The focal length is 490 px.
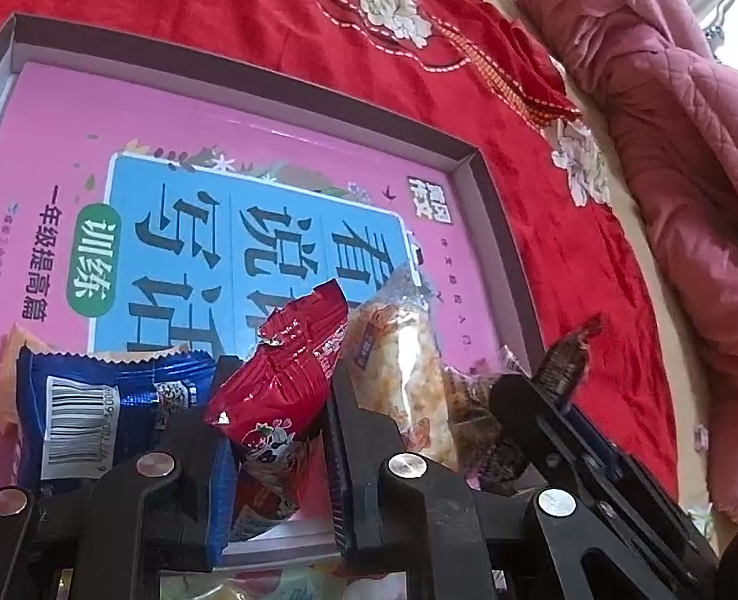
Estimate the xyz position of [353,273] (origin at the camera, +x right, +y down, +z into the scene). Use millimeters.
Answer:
(-8, -13, 248)

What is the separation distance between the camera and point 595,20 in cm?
58.7

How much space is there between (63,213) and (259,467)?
0.470ft

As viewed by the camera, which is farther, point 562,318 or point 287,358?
point 562,318

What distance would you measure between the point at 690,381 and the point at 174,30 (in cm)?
64.9

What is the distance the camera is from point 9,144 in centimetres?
16.0

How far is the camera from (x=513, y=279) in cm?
29.2

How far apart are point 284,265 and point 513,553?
0.578 feet

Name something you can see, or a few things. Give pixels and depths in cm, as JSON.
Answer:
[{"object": "blue packet", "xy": [77, 408], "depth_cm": 11.2}, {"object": "red snack packet", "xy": [277, 408], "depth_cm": 9.3}]

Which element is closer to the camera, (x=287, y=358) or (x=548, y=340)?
(x=287, y=358)

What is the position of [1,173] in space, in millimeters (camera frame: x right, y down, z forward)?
(-151, -50, 154)

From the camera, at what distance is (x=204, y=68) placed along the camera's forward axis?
0.716ft

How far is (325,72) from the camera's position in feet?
0.965

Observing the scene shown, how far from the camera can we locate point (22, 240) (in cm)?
15.3

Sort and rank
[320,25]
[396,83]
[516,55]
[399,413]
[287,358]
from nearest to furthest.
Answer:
[287,358] → [399,413] → [320,25] → [396,83] → [516,55]

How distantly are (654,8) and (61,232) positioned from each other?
811 millimetres

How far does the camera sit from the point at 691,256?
539 millimetres

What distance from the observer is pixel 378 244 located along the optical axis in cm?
26.8
